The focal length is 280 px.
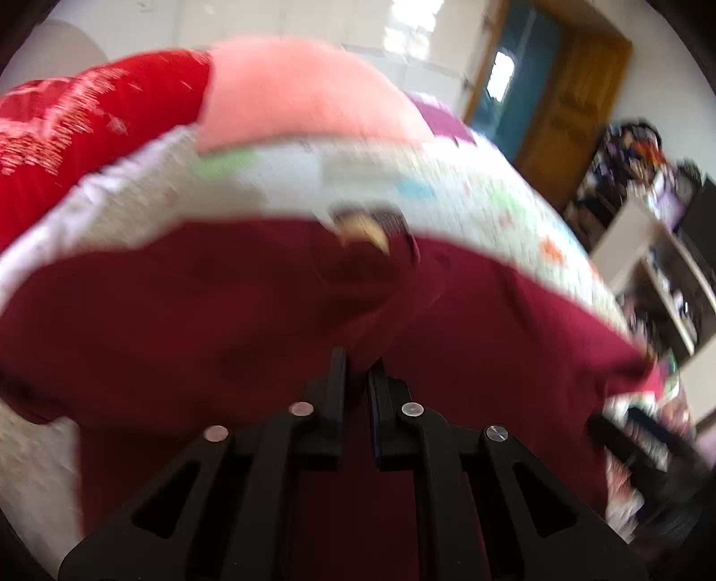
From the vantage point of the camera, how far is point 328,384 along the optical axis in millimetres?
92

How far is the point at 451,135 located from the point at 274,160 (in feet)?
1.553

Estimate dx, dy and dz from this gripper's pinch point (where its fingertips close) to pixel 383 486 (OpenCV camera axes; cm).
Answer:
(1.5, 6.3, -1.6)

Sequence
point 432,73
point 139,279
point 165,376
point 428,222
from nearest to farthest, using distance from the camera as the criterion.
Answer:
1. point 165,376
2. point 139,279
3. point 428,222
4. point 432,73

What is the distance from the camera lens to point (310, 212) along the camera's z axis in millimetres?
256

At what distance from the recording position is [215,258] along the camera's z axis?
179 millimetres

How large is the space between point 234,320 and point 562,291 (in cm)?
32.6

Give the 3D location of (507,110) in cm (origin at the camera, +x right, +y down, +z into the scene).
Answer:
(168.6, -200.9, 218.7)

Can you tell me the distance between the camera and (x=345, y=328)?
0.165 m

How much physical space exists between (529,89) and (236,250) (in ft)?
11.313

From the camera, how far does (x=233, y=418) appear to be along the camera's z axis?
116 millimetres

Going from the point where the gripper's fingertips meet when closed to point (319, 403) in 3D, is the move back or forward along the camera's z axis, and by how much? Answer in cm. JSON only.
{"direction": "back", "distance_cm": 4.8}

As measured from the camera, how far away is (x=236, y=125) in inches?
11.42

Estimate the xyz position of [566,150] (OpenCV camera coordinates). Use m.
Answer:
(1.930, -1.296, 1.693)

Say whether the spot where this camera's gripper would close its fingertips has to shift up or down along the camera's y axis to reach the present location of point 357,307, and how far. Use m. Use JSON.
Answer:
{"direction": "up", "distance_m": 0.025}

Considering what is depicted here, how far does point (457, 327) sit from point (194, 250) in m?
0.202

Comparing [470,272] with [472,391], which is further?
[470,272]

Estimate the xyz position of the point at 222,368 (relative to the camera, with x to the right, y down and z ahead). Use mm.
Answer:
(-71, 41, 133)

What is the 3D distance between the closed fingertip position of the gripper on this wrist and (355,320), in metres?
0.044

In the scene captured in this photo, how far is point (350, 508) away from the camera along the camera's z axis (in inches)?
4.14

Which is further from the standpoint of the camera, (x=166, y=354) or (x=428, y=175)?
(x=428, y=175)

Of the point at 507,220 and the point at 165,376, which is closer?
the point at 165,376

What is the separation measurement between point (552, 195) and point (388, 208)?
8.398 ft

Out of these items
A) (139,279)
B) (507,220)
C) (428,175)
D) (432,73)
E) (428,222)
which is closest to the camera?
(139,279)

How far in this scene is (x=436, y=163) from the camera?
407 millimetres

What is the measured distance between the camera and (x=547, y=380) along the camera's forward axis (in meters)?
0.176

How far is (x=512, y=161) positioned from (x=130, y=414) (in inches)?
136.85
